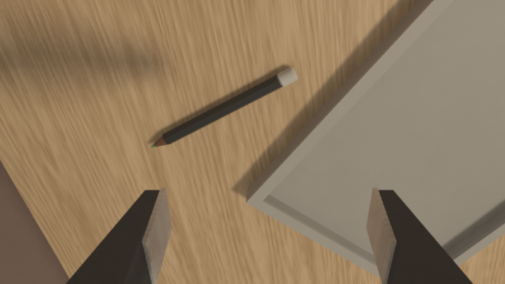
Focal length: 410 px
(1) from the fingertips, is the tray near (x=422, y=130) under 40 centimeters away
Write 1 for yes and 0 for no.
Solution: 1
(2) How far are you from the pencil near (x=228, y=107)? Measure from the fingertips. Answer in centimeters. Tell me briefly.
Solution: Approximately 10.8 centimeters.
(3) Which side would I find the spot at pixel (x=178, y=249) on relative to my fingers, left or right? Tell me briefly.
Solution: Left!
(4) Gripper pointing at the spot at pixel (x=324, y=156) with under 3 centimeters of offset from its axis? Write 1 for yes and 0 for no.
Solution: 0
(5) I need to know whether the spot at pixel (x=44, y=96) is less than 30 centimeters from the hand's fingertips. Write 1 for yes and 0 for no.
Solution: 1
